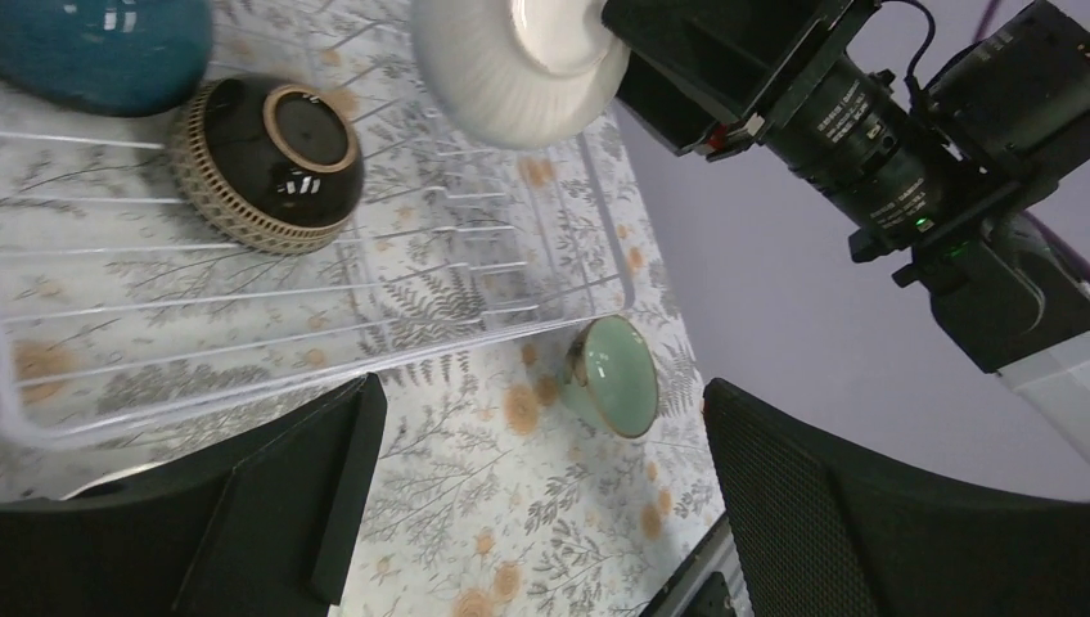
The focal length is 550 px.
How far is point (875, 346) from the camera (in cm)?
72.0
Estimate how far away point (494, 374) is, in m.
0.49
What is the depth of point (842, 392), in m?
0.75
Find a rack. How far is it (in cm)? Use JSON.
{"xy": [171, 327], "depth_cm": 30.9}
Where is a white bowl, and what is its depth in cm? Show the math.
Location: (519, 58)
Edge pixels: (422, 74), (622, 74)
Apparent span = 622 - 422 = 200 px
Physical span ≈ 9.9 cm
Depth = focal length × physical span / apparent span = 550 × 9.9 / 200 = 27.2 cm
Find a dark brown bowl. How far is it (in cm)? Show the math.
Location: (266, 157)
Edge pixels: (230, 235), (305, 86)
Apparent span = √((305 - 230)² + (235 - 86)²) = 167 px
Physical span ≈ 9.5 cm
Depth = focal length × physical span / apparent span = 550 × 9.5 / 167 = 31.3 cm
